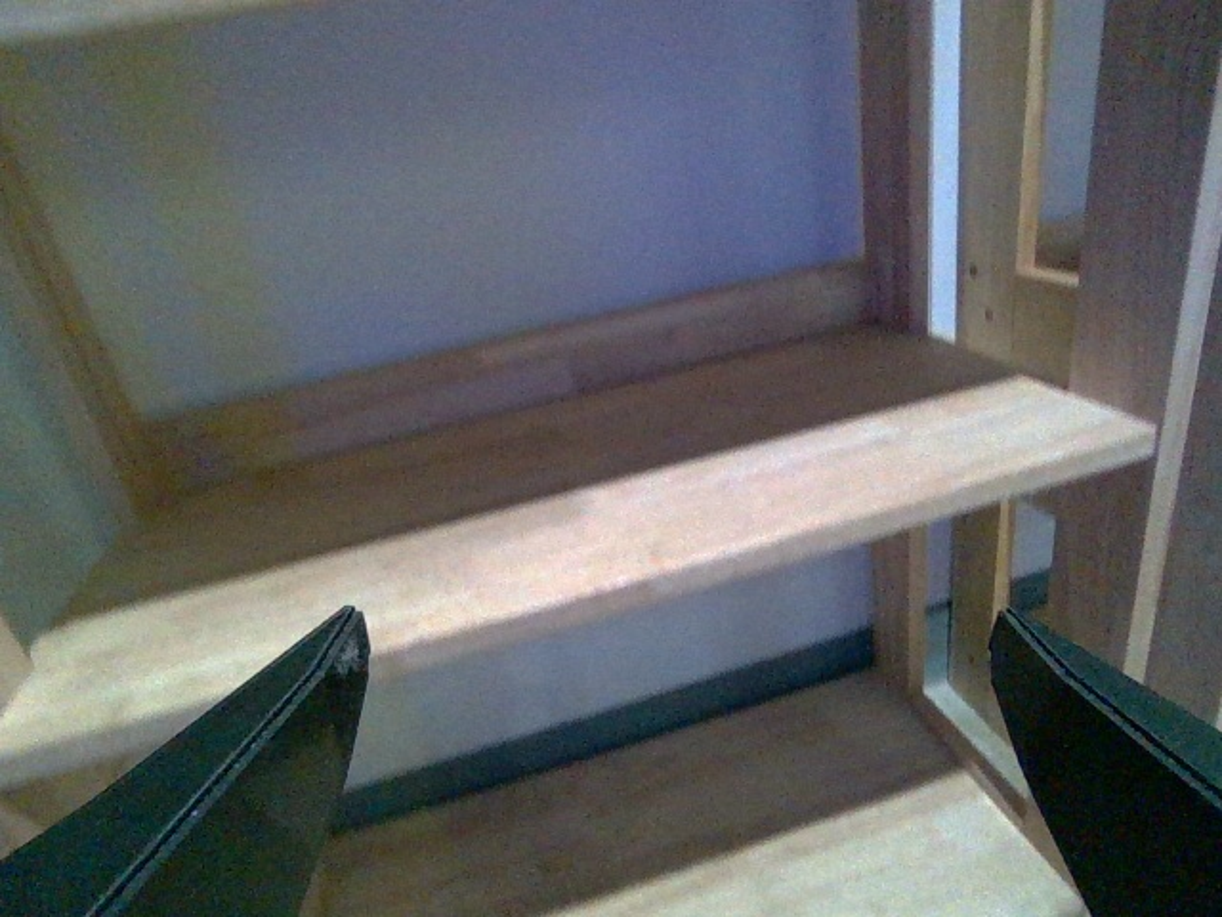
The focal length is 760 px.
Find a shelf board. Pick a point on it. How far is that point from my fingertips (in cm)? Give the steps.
Where the fingertips would meet: pixel (670, 637), depth ≈ 10.0 cm
Shelf board: pixel (510, 526), depth ≈ 43.9 cm
Forward = object depth - fingertip depth = 43.9 - 10.0 = 33.9 cm
Right of the fingertips ≈ -6.6 cm
Down from the fingertips ≈ 1.2 cm
Total distance = sqrt(forward^2 + right^2 + down^2) = sqrt(33.9^2 + (-6.6)^2 + 1.2^2) = 34.6 cm
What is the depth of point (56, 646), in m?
0.405
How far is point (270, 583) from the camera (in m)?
0.428
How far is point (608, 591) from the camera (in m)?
0.367
